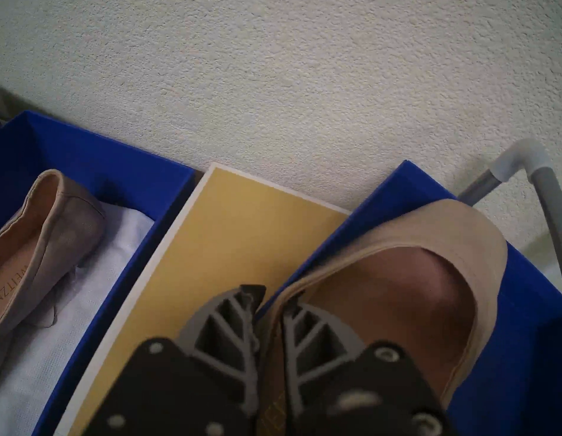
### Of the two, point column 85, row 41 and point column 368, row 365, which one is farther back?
Point column 85, row 41.

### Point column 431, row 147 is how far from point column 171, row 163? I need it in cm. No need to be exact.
~20 cm.

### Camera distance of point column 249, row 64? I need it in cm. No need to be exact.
~21 cm.

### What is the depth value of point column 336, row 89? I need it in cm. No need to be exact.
~21 cm.

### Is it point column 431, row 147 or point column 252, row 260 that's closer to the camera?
Point column 252, row 260.

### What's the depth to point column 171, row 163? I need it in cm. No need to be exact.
~21 cm.

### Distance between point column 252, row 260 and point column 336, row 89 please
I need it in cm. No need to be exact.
~14 cm.

